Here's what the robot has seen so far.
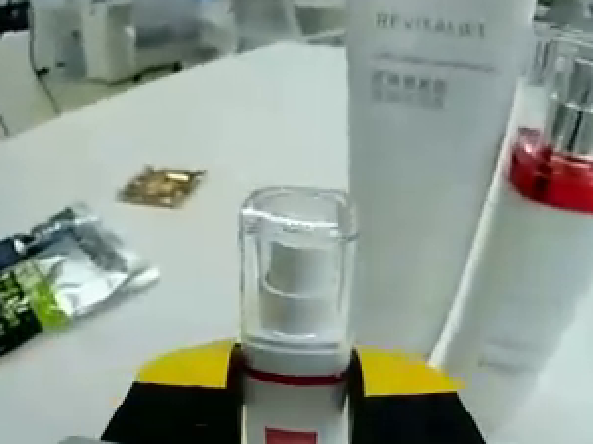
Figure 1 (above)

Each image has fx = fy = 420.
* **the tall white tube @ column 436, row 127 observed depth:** 4.4 inches.
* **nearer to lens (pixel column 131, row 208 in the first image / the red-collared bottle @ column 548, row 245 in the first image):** The red-collared bottle @ column 548, row 245 in the first image.
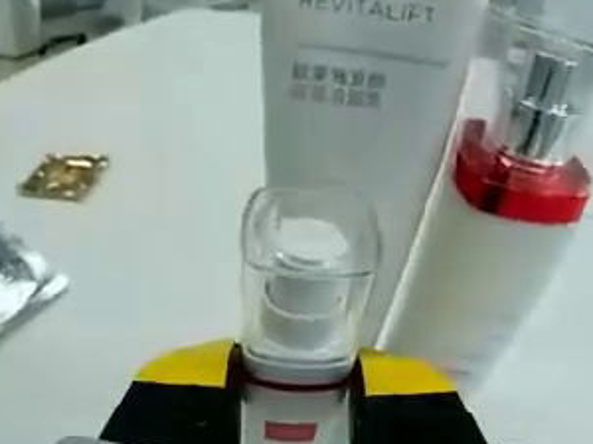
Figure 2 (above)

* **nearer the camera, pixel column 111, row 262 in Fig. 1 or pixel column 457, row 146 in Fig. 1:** Pixel column 457, row 146 in Fig. 1.
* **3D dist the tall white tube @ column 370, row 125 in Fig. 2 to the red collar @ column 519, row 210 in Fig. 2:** 1.7 inches.
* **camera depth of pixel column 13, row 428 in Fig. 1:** 5.8 inches.
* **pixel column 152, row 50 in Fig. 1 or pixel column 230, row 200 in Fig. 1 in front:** Pixel column 230, row 200 in Fig. 1.
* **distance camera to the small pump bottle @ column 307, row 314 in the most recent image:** 3.6 inches.
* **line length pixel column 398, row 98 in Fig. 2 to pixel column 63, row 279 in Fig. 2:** 8.2 inches.
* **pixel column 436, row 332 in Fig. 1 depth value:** 6.0 inches.
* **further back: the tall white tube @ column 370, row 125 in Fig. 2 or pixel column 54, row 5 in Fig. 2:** Pixel column 54, row 5 in Fig. 2.
